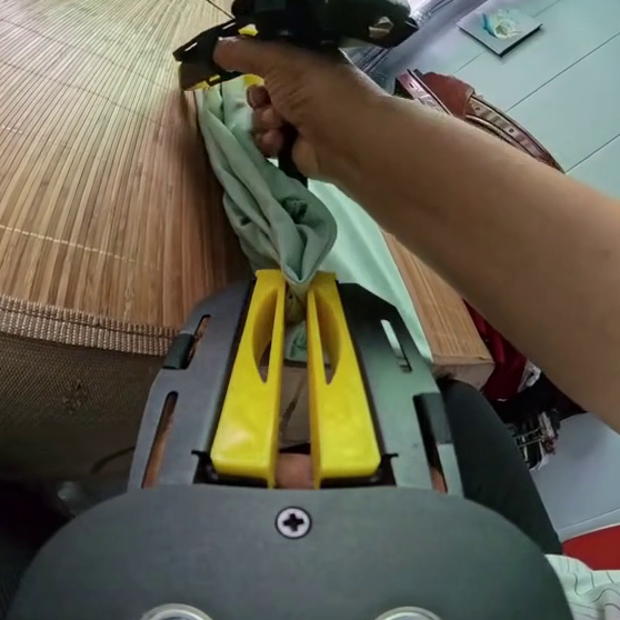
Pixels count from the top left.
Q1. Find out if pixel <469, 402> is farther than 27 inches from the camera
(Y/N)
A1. N

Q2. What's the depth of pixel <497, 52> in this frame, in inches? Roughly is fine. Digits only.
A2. 69

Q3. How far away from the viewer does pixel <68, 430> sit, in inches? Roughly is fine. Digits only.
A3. 6

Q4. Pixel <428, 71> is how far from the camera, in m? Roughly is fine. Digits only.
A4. 2.23

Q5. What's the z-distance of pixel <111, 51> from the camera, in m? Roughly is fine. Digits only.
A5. 0.22

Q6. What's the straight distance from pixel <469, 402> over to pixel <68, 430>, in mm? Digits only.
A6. 545

